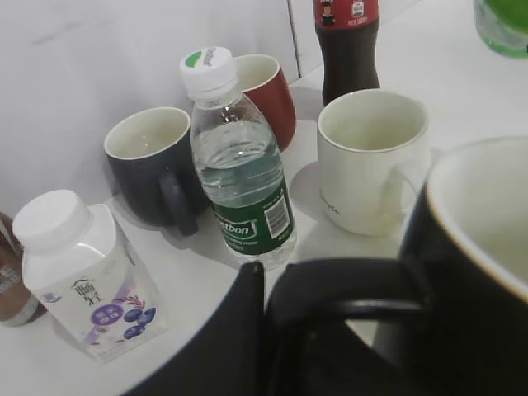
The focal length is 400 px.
**Question:** Tell me which way the cola bottle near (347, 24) should move sideways to be centred in the frame.
A) right
B) left
**Answer:** B

**Question:** Is the handle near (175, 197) too wide to grasp if the fingers open to 0.03 m?
A) No
B) Yes
**Answer:** A

**Question:** In the image, is the cola bottle up or down from the handle?
A) down
B) up
**Answer:** B

